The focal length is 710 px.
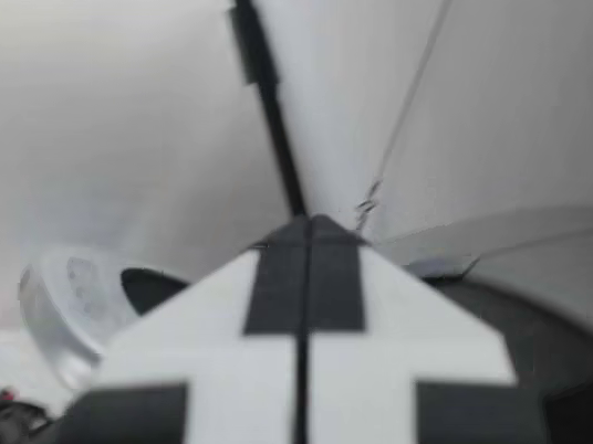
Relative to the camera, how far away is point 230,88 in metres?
0.739

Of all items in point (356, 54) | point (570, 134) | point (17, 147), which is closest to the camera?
point (570, 134)

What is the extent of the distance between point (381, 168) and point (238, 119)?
0.210m

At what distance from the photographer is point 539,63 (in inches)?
14.95

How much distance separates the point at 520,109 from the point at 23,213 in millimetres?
598

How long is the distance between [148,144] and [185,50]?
11.3 cm

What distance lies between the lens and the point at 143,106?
0.750 metres

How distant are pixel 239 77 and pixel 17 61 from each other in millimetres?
227

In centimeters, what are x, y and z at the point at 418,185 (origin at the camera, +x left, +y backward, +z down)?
(-9.9, -57.0, -3.0)

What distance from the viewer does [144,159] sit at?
2.558 ft

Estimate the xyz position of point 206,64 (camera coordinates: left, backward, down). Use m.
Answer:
(0.093, -0.729, -0.162)

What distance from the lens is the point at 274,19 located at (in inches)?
25.10

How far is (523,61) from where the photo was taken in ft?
1.279

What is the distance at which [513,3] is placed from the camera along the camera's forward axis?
0.381m

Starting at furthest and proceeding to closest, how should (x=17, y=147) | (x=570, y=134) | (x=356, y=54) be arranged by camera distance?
(x=17, y=147) > (x=356, y=54) > (x=570, y=134)

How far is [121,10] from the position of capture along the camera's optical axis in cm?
70.5

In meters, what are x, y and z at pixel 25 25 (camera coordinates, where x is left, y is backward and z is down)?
(0.270, -0.709, -0.196)

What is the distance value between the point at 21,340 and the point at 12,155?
0.873 feet

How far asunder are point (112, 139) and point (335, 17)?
0.324 metres

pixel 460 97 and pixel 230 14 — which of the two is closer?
pixel 460 97

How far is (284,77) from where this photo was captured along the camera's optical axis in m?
0.665

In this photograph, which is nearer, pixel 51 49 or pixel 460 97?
pixel 460 97
